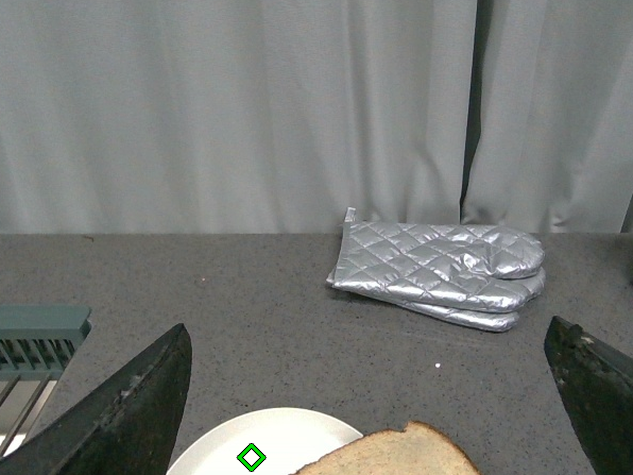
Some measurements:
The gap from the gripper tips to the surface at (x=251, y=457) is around 29.4 cm.
